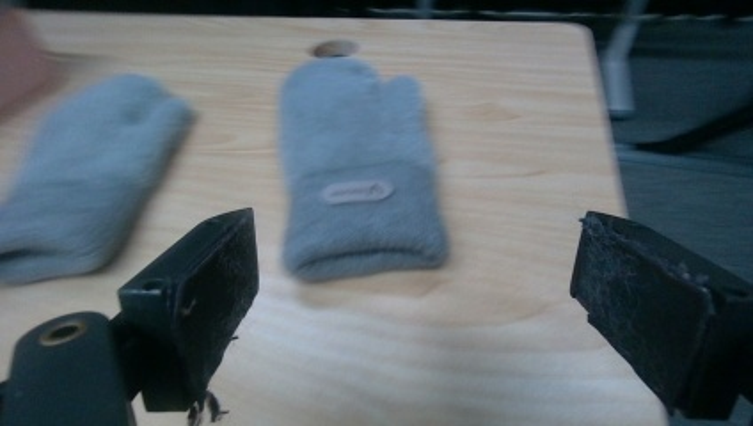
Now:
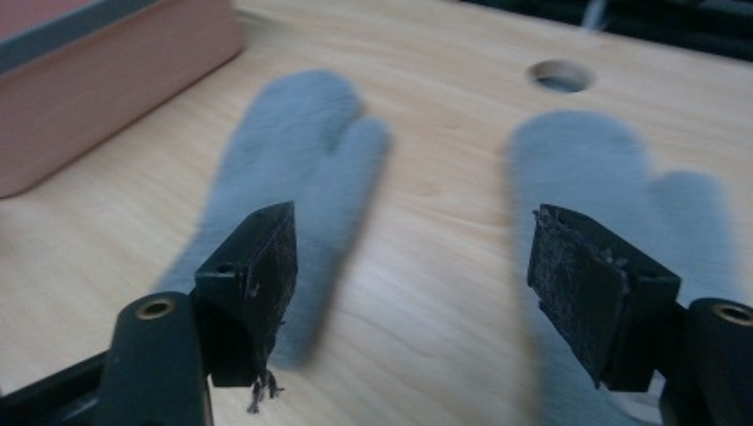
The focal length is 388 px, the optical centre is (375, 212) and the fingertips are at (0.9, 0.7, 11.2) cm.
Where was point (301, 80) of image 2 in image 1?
[107, 83]
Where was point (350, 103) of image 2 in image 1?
[154, 93]
